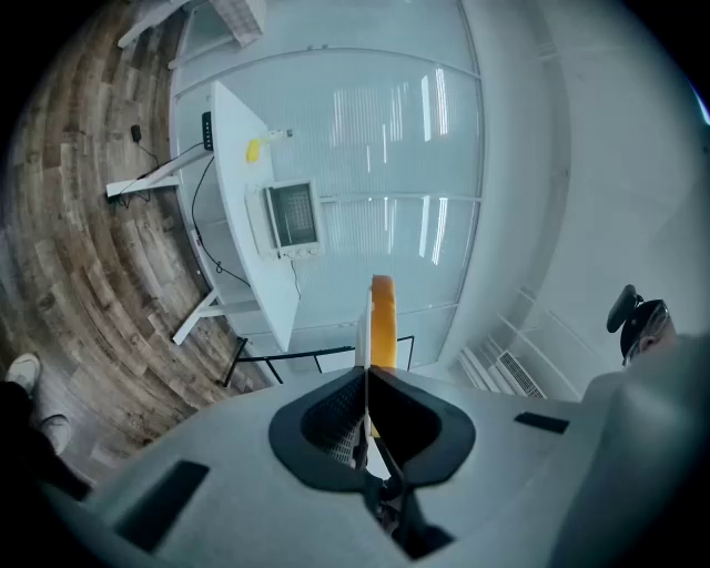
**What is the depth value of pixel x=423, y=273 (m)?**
1.44

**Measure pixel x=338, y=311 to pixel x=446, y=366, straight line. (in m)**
2.00

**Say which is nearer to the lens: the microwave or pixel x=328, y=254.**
microwave

